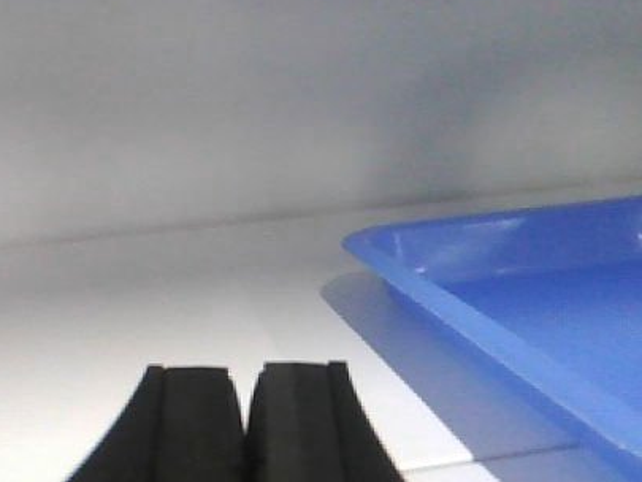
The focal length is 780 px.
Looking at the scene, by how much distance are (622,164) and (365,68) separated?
0.227 meters

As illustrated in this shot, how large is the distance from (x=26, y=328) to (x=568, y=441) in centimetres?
25.5

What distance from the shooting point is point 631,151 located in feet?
2.136

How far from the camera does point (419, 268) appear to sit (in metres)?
0.401

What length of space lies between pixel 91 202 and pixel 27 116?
7.4 cm

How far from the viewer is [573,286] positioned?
0.397 metres

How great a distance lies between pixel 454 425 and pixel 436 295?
0.173ft

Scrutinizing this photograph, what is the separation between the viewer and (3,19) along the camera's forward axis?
507 mm

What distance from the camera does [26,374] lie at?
1.063 ft

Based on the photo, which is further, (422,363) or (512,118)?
(512,118)

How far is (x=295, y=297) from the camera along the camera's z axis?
1.336 feet

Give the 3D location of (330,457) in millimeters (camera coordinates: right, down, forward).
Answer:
(1, 25, 90)

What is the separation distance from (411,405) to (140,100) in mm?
344

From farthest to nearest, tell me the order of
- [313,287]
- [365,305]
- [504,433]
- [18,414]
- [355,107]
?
[355,107] → [313,287] → [365,305] → [18,414] → [504,433]

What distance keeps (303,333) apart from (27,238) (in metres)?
0.278

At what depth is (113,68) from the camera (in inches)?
21.00

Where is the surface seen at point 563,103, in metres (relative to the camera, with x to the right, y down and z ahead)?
(0.186, -0.107, 0.627)

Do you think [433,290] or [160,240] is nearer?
[433,290]

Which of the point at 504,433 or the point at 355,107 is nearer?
the point at 504,433

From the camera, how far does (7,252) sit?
1.720 feet

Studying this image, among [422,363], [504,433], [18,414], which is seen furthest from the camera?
[422,363]

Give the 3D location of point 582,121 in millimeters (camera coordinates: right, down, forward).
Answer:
(203, -94, 635)

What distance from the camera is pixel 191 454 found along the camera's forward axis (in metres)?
0.090
